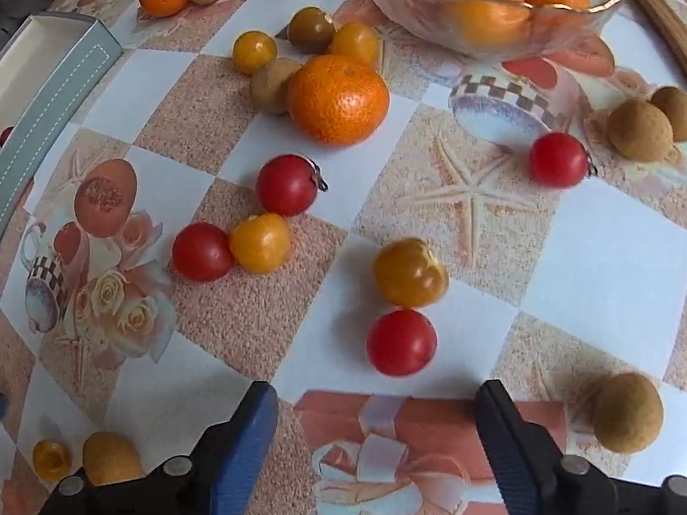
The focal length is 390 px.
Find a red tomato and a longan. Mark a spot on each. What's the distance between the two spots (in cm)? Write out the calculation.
Red tomato: at (402, 343), depth ≈ 11.3 cm
Longan: at (627, 413), depth ≈ 9.7 cm
Offset in the image plane ≈ 7.2 cm
Depth offset = 11.3 - 9.7 = 1.6 cm
Straight-line distance = √(offset in the image plane² + depth offset²) = √(7.2² + 1.6²) = 7.4 cm
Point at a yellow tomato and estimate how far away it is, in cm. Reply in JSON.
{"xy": [408, 273], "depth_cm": 11.5}
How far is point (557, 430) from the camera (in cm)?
11.7
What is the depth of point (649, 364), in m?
0.116
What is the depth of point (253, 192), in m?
0.148
